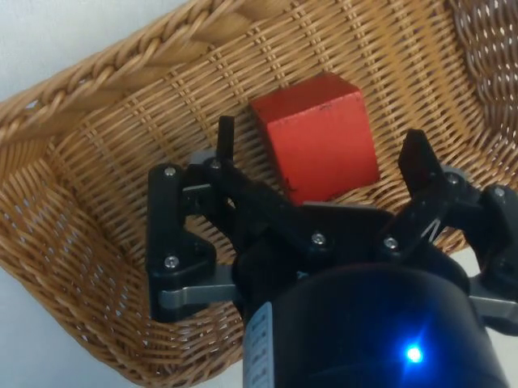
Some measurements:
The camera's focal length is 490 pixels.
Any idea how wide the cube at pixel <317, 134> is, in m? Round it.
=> 0.05 m, roughly.
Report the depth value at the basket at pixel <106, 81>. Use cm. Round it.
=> About 22 cm.
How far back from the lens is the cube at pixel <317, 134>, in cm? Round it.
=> About 24 cm from the camera.
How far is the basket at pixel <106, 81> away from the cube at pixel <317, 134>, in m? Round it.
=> I'd say 0.10 m.
